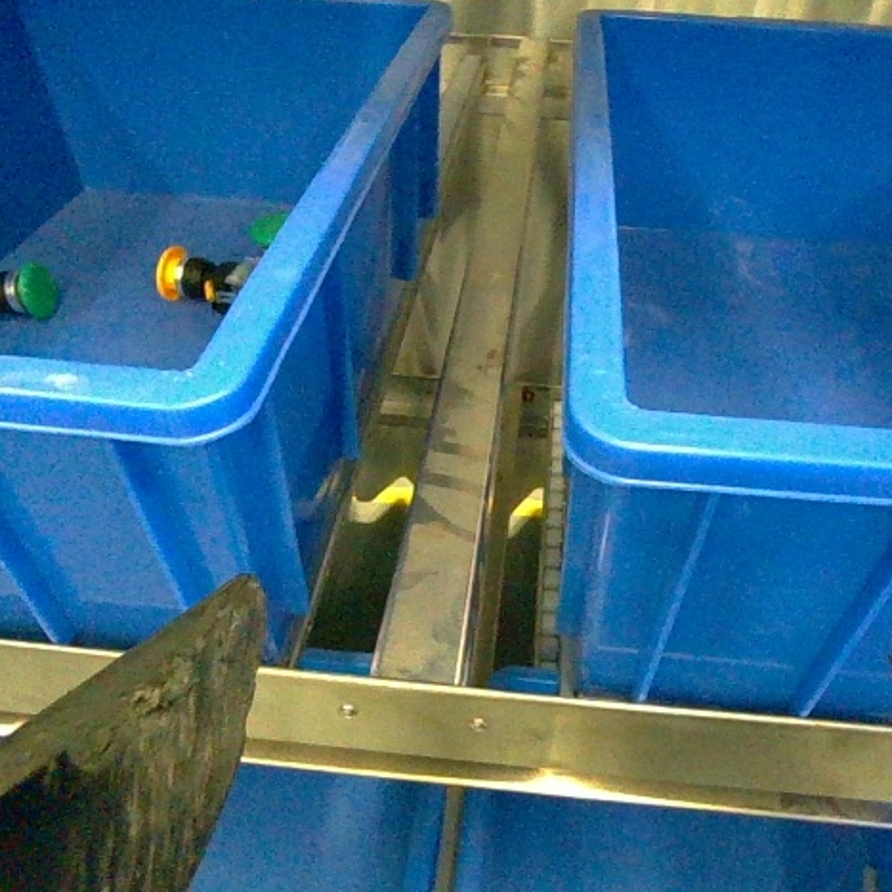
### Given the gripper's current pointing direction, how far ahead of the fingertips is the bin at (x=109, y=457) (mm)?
124 mm

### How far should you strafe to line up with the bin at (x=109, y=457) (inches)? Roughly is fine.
5 in to the left

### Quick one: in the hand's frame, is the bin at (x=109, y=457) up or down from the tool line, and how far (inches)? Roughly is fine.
2 in down

